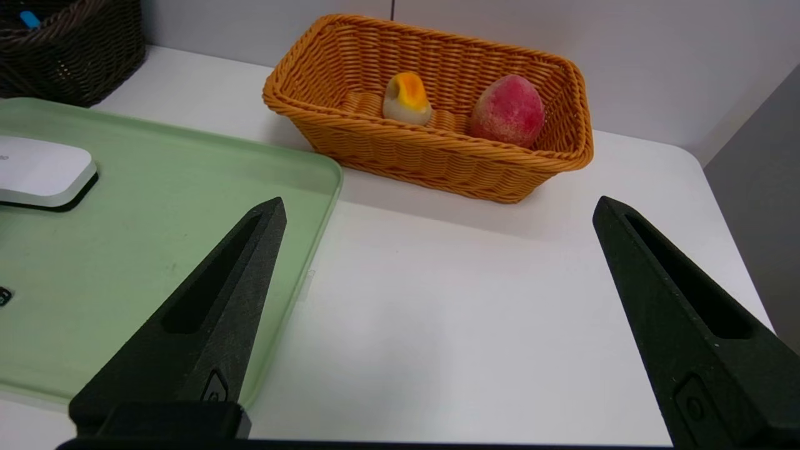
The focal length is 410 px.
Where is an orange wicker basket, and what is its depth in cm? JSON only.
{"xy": [337, 67], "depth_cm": 47.1}
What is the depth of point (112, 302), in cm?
30.3
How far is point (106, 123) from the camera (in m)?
0.425
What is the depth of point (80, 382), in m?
0.267
